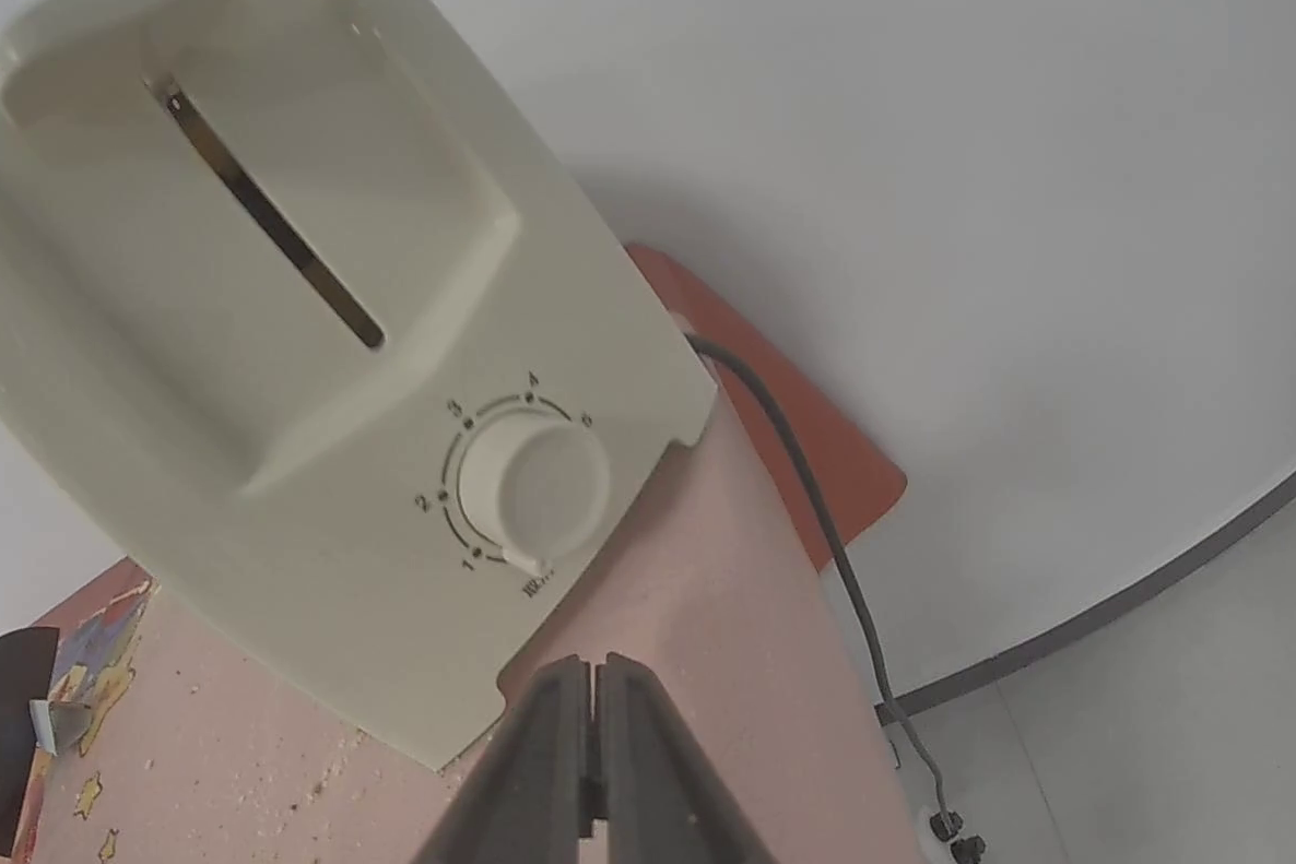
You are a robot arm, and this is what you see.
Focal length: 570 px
- required jaw opening for the round dial (meters): 0.03
- camera-to-round dial distance (meters): 0.11
